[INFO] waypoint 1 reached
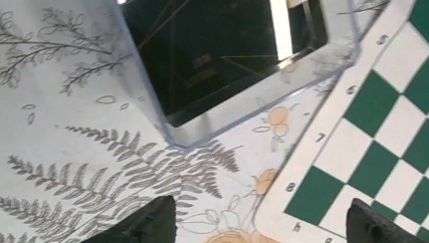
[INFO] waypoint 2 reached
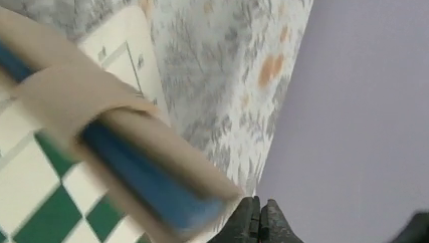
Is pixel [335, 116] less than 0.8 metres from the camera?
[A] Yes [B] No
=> [A] Yes
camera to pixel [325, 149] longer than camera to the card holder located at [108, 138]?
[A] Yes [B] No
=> [A] Yes
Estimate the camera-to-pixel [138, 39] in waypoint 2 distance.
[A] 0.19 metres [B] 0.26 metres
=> [B] 0.26 metres
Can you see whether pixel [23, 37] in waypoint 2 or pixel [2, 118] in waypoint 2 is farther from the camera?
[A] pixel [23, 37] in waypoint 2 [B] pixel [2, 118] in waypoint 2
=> [B] pixel [2, 118] in waypoint 2
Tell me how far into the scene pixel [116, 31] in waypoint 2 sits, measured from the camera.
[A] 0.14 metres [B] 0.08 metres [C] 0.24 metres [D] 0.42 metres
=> [C] 0.24 metres
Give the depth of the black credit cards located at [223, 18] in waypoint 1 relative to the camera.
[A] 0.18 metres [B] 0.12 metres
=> [A] 0.18 metres
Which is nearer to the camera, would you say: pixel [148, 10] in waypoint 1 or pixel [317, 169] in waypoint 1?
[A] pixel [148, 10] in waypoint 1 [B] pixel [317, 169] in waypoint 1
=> [A] pixel [148, 10] in waypoint 1
